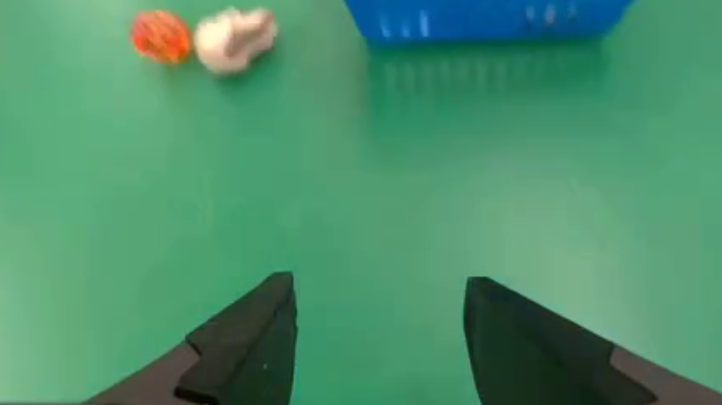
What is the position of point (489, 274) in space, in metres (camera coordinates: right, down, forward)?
(0.038, 0.021, 0.163)

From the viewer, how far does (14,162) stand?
0.210 metres

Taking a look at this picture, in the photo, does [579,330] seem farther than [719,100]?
No

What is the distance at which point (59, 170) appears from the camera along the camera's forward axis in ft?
0.672

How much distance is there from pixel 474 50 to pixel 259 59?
0.276 ft

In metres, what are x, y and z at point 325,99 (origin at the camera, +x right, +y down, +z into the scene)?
(-0.014, -0.039, 0.201)

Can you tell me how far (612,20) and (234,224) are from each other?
0.149 meters

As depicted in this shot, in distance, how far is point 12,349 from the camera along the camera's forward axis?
171 mm

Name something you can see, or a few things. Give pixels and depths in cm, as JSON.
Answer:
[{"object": "orange trinket", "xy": [162, 35], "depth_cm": 21.5}, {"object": "whitish trinket", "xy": [230, 39], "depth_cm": 20.4}]

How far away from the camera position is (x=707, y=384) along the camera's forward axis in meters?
0.143

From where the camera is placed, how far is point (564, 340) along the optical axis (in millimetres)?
77

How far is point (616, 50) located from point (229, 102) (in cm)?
14.3

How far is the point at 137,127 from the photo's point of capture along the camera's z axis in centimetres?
20.9

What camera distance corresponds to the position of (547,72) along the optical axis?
0.194m

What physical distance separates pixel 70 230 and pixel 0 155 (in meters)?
0.057

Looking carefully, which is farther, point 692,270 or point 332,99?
point 332,99

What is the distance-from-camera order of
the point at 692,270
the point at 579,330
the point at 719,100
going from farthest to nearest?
the point at 719,100 > the point at 692,270 > the point at 579,330

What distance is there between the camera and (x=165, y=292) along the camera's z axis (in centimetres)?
17.3
